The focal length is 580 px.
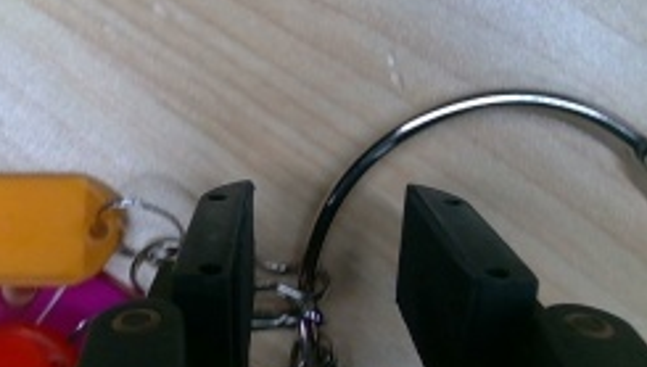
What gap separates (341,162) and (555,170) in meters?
0.04

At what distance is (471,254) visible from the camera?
0.08 metres

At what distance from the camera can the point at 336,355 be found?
4.82 inches

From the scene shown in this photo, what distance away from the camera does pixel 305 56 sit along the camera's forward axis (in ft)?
0.37

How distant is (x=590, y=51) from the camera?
0.386 ft

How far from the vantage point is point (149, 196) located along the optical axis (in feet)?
0.37

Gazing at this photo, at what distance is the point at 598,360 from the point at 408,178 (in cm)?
6.0

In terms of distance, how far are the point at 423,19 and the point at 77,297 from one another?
0.09 meters

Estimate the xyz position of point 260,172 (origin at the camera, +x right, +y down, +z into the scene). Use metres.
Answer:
(-0.013, -0.002, 0.116)

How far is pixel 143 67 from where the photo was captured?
0.360 ft

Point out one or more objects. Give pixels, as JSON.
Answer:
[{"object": "large metal ring", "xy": [500, 99]}]

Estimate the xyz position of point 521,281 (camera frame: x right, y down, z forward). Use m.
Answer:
(0.024, 0.012, 0.072)

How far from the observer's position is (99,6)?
0.11 metres

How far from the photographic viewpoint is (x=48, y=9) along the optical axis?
0.11m
